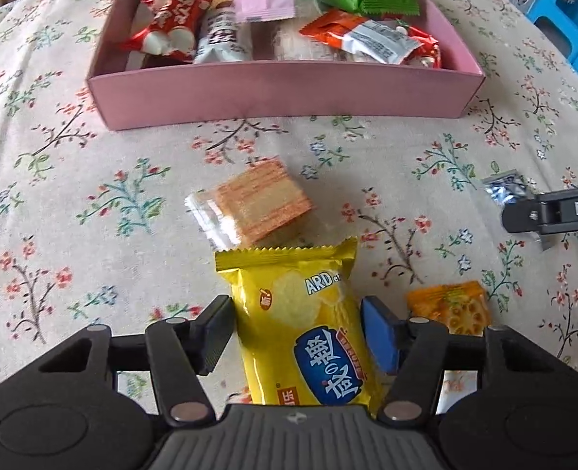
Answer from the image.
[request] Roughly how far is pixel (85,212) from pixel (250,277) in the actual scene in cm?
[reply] 10.6 centimeters
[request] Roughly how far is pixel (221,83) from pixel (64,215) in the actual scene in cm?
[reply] 11.4 centimeters
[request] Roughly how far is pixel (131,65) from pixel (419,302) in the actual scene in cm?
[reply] 24.0 centimeters
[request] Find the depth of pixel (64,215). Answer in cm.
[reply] 17.4 centimeters
